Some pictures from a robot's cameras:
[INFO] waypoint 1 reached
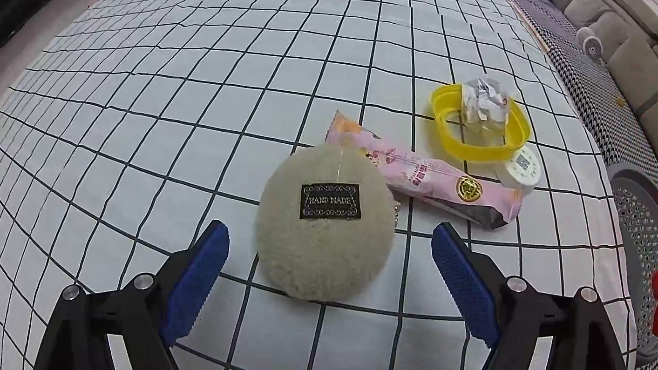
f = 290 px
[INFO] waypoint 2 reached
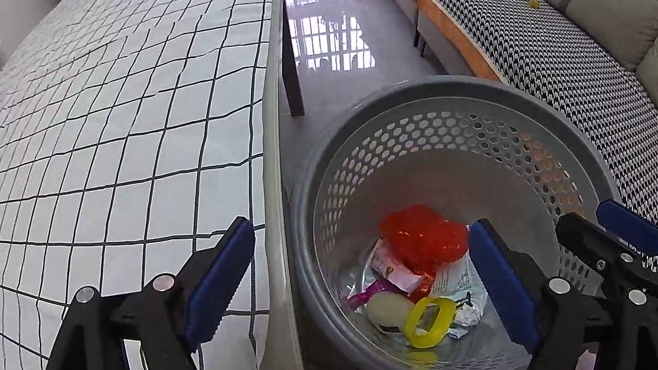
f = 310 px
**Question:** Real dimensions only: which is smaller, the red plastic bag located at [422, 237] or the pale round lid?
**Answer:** The pale round lid

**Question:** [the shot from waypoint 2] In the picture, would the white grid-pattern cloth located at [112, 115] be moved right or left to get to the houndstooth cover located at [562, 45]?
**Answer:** Right

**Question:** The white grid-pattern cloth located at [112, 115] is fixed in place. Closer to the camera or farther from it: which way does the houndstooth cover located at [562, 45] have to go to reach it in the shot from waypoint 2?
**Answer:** Closer

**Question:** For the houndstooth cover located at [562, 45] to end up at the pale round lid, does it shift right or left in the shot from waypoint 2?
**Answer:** Left

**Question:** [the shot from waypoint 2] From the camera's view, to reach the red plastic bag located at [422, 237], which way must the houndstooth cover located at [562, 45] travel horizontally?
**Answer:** Left

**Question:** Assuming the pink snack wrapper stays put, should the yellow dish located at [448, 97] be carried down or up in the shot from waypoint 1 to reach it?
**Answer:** Down

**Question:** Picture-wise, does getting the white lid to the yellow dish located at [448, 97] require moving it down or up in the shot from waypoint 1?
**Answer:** Up

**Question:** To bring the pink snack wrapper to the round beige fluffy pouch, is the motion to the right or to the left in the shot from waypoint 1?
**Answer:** Left

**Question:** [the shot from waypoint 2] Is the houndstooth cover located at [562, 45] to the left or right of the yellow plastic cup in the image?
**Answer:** Right

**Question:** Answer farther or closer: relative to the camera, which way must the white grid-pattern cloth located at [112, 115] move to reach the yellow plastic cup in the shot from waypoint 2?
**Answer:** Farther

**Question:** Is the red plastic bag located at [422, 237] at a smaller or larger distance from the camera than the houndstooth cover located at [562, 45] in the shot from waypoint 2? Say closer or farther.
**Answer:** Closer

